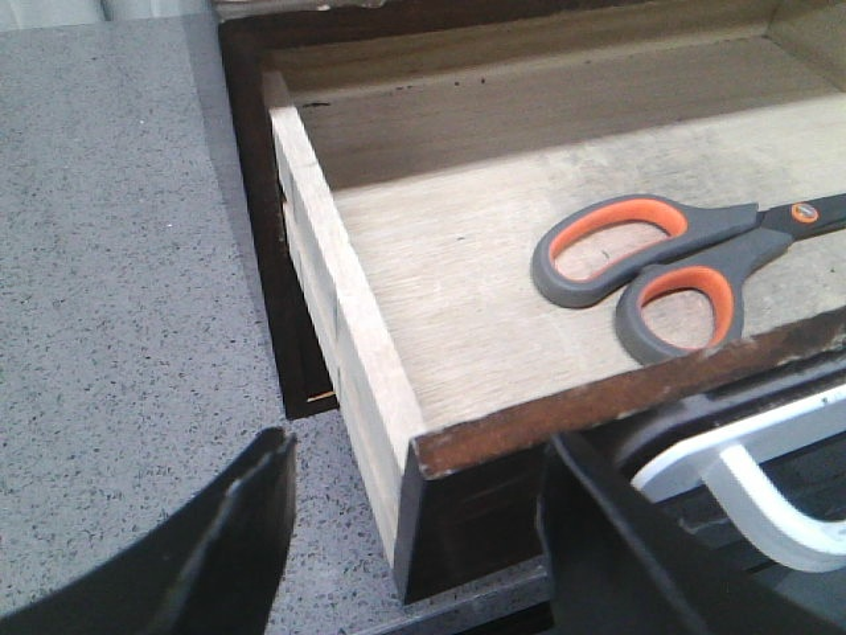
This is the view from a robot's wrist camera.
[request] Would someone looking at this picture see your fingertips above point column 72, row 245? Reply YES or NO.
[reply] NO.
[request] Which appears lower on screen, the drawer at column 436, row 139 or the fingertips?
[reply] In the image, the fingertips appear lower than the drawer at column 436, row 139.
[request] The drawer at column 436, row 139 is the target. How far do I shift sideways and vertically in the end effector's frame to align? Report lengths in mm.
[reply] Move 10 millimetres to the right and 31 millimetres up.
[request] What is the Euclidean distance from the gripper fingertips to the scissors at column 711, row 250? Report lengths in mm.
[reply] Close to 186 millimetres.
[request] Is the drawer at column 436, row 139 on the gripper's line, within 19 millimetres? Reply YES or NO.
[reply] NO
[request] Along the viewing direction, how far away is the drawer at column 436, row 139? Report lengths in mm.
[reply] The drawer at column 436, row 139 sits about 308 millimetres away.
